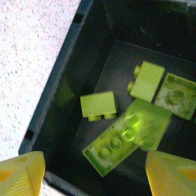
In the wrist cam view, is the black container at column 63, row 81 up or down from where the gripper points, and by how much (centimeters)? A rough figure will do. 3 cm up
How far does the arm still need to advance before the fingertips are even with the small block at column 100, row 104 (centimeters)? A rough figure will do. 6 cm
In gripper-forward terms, how far away is the black container at column 63, row 81 from the tips (centimeters)? A rough figure will do. 4 cm
How far to the left or right of where the gripper is pointing is the black container at column 63, row 81 (centimeters)? A rough figure will do. 2 cm left
